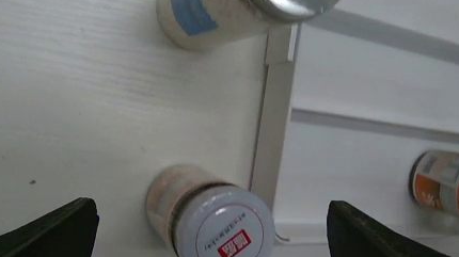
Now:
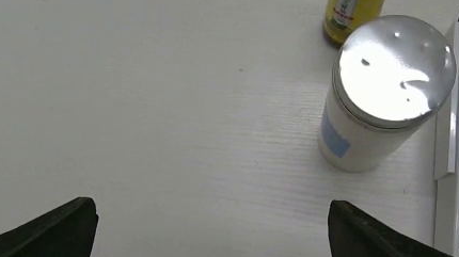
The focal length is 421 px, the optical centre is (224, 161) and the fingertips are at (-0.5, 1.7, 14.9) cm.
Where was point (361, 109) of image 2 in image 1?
out of view
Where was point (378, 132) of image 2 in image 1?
[263, 21]
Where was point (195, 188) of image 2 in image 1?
[0, 57]
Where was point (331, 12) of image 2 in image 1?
out of view
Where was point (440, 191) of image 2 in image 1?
[271, 76]
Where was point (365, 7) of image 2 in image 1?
out of view
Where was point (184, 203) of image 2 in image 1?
out of view
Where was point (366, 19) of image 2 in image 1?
out of view
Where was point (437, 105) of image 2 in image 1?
[329, 4]
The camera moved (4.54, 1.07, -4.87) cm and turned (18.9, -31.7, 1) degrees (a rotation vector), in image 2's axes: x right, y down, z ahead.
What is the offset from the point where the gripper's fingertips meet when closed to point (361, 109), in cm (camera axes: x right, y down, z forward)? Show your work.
In image 1: out of view, so can't triangulate
Estimated depth ≈ 20.6 cm
Right of the camera = (x − centre x) × depth / focal length = (361 − 224) × 20.6 / 421 = 6.7 cm
Down from the camera = (y − centre y) × depth / focal length = (109 − 161) × 20.6 / 421 = -2.5 cm
Offset = (right, down, depth) − fingertips = (6.7, -2.5, 20.6) − (-0.5, 1.7, 14.9) = (7.2, -4.2, 5.7) cm
Between the fingers? no
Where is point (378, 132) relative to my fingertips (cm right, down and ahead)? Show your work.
In image 1: (263, 21)
Lens distortion: small
Without the rotation = (263, 21) rotated by (-18.9, 31.7, -1) degrees = (530, 150)
Parallax in x = 530 − 378 = 152 px
Pixels from centre = 530 − 224 = 306 px
Depth = (focal length × move right − pixels from centre × move ahead) / parallax = (421 × 4.54 − 306 × (-4.87)) / 152 = (1911.34 − (-1490.22)) / 152 = 3401.56 / 152 = 22.4 cm
Right of the camera = (x − centre x) × depth / focal length = (378 − 224) × 22.4 / 421 = 8.2 cm
Down from the camera = (y − centre y) × depth / focal length = (132 − 161) × 22.4 / 421 = -1.5 cm
Offset = (right, down, depth) − fingertips = (8.2, -1.5, 22.4) − (-0.5, 1.7, 14.9) = (8.7, -3.2, 7.5) cm
Between the fingers? no
